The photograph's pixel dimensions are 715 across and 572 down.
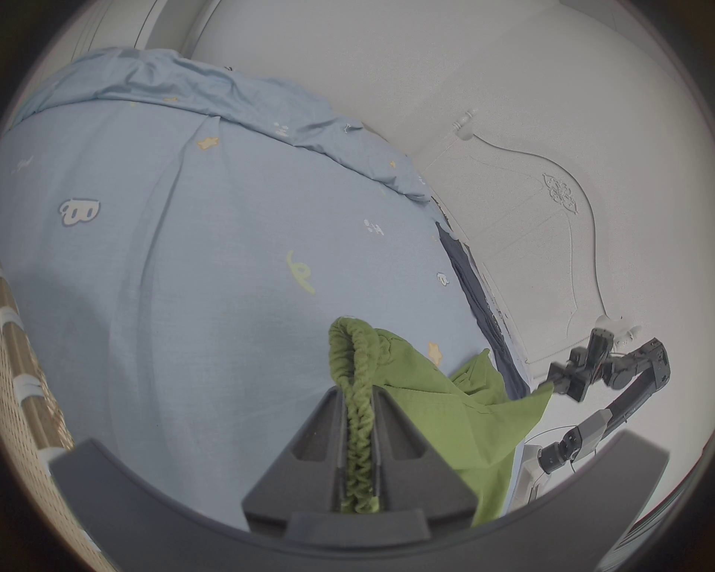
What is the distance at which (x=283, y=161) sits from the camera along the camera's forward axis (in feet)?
0.91

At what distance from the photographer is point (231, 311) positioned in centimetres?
13.1

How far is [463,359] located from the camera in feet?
1.07

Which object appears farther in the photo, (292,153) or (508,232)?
(508,232)

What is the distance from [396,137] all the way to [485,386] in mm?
1725

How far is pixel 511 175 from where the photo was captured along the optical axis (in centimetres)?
70.2

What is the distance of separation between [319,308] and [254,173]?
0.671ft

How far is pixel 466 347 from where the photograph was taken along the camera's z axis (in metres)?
0.36

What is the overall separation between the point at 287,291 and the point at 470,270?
27.73 inches

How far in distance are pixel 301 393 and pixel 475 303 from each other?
0.57 metres

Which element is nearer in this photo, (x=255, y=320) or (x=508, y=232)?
(x=255, y=320)

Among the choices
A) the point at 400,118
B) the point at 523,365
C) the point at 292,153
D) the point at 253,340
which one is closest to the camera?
the point at 253,340

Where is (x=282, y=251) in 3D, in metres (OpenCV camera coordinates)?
(-0.077, -0.036, 0.192)

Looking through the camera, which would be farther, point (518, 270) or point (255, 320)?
point (518, 270)

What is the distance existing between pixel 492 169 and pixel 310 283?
111.3cm

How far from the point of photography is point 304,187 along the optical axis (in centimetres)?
27.7

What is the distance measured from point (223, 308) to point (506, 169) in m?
1.19

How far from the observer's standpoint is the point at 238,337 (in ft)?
0.41

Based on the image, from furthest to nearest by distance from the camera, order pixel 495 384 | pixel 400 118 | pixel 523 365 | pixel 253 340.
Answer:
pixel 400 118
pixel 523 365
pixel 495 384
pixel 253 340

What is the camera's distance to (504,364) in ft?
1.52

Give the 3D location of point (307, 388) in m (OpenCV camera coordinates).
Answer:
(-0.039, 0.080, 0.139)

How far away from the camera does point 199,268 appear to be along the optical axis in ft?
0.42

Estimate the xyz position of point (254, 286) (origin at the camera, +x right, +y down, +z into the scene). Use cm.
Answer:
(-8.8, 0.0, 15.3)
